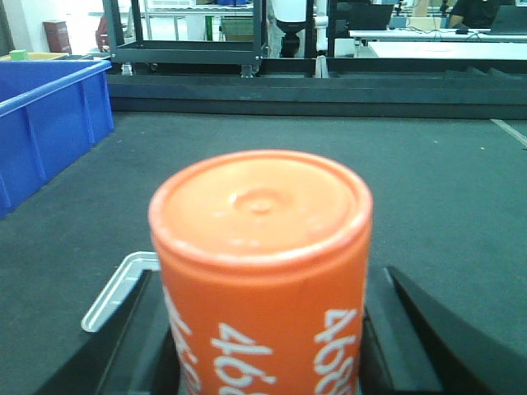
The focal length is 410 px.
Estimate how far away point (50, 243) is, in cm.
61.0
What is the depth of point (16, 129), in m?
0.690
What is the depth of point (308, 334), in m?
0.072
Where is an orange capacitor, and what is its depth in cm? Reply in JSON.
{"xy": [261, 263], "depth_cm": 6.7}
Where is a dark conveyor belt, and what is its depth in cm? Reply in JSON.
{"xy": [427, 189], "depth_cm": 74.2}
